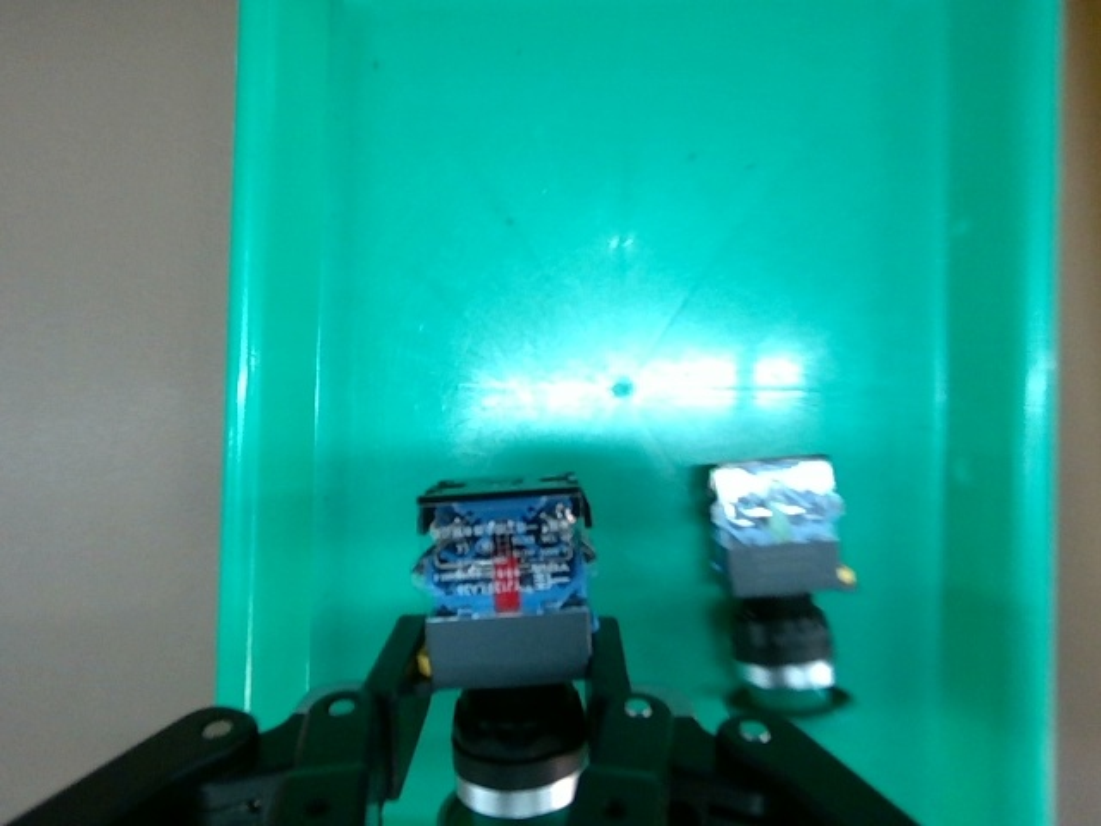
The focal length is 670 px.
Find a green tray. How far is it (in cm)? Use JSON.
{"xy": [628, 245], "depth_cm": 22.5}
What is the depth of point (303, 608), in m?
0.225
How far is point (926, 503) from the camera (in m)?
0.216
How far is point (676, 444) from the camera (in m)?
0.222
